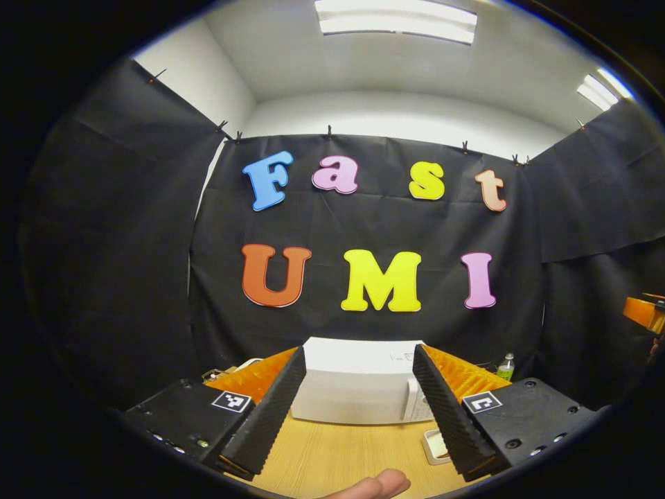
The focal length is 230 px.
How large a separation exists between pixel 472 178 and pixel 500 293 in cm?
68.6

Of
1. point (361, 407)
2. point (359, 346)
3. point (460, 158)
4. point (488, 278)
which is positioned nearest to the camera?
point (361, 407)

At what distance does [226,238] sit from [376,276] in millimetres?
691

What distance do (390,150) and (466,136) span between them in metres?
0.690

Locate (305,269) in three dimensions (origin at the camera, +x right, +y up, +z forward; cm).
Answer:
(-11.1, -9.5, 90.5)

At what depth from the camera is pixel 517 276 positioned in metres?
0.773

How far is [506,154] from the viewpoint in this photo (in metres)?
0.997

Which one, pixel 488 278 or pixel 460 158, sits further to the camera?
pixel 460 158

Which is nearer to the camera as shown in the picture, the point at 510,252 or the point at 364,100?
the point at 510,252

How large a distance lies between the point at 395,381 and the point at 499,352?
705 millimetres

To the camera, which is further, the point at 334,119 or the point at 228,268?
the point at 334,119

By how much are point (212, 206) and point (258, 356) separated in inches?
31.46

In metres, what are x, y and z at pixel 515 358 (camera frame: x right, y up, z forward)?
(0.850, -0.607, 0.662)

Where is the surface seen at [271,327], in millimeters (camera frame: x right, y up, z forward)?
(-259, -359, 841)

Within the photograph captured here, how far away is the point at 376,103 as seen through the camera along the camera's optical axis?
137.4 centimetres

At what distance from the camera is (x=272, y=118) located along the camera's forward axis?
4.672ft

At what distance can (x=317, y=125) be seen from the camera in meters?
1.356

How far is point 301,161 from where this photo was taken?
1024mm

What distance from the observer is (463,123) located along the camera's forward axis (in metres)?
1.210

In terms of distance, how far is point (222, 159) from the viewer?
100.7 cm

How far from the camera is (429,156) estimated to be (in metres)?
0.989

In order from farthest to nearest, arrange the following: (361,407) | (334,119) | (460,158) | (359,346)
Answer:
(334,119) → (460,158) → (359,346) → (361,407)

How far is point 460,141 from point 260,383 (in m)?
1.556
